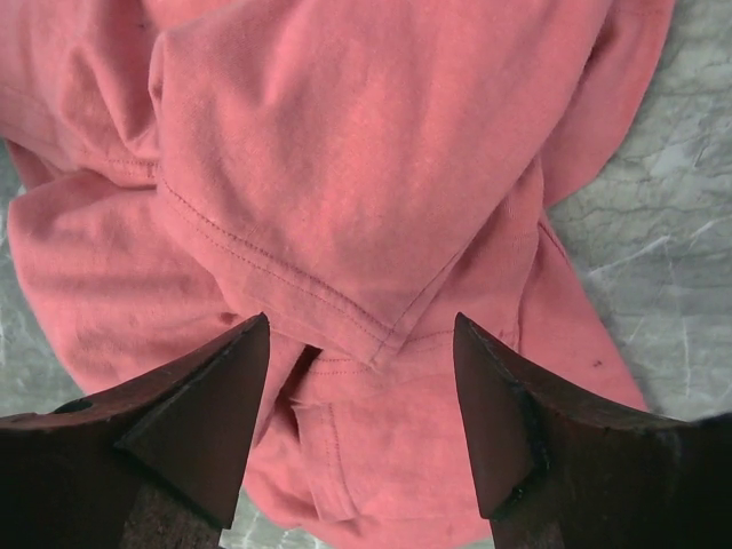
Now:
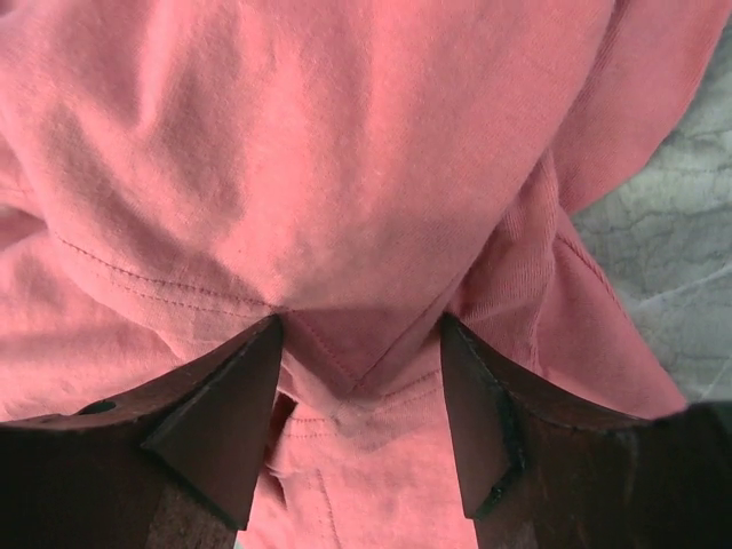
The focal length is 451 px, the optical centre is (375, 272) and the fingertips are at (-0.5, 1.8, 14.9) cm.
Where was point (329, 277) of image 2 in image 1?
[369, 248]
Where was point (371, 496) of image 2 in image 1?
[372, 430]
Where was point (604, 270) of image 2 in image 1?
[565, 248]
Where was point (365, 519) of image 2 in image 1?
[366, 450]
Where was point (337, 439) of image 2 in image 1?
[354, 377]
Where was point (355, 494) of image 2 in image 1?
[359, 428]
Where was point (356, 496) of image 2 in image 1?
[360, 430]
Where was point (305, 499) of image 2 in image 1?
[317, 433]
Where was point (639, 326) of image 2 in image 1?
[586, 291]
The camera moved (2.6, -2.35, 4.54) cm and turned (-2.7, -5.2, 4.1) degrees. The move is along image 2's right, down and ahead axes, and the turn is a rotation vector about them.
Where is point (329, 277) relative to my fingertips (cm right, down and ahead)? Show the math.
In image 1: (369, 248)
Lens distortion: small
Without the rotation = (369, 248) rotated by (2.7, 5.2, -4.1) degrees = (408, 226)
Shift in x = 408 − 329 = 79 px
Pixels from centre = 408 − 375 = 33 px
Depth = (focal length × move right − pixels from centre × move ahead) ÷ shift = (451 × 2.6 − 33 × 4.54) ÷ 79 = (1172.6 − 149.82) ÷ 79 = 1022.78 ÷ 79 = 12.9 cm
Right of the camera = (x − centre x) × depth ÷ focal length = (329 − 375) × 12.9 ÷ 451 = -1.3 cm
Down from the camera = (y − centre y) × depth ÷ focal length = (277 − 272) × 12.9 ÷ 451 = 0.1 cm
Offset = (right, down, depth) − fingertips = (-1.3, 0.1, 12.9) − (-0.5, 1.8, 14.9) = (-0.8, -1.7, -2.0) cm
Between the fingers? no
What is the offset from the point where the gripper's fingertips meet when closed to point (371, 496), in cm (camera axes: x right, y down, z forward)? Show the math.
In image 1: (372, 430)
Lens distortion: small
Without the rotation = (372, 430) rotated by (2.7, 5.2, -4.1) degrees = (423, 406)
Shift in y = 406 − 496 = -90 px
Pixels from centre = 406 − 272 = 134 px
Depth = (focal length × move down − pixels from centre × move ahead) ÷ shift = (451 × (-2.35) − 134 × 4.54) ÷ (-90) = (-1059.85 − 608.36) ÷ (-90) = -1668.21 ÷ (-90) = 18.5 cm
Right of the camera = (x − centre x) × depth ÷ focal length = (371 − 375) × 18.5 ÷ 451 = -0.2 cm
Down from the camera = (y − centre y) × depth ÷ focal length = (496 − 272) × 18.5 ÷ 451 = 9.2 cm
Offset = (right, down, depth) − fingertips = (-0.2, 9.2, 18.5) − (-0.5, 1.8, 14.9) = (0.3, 7.4, 3.6) cm
Between the fingers? no
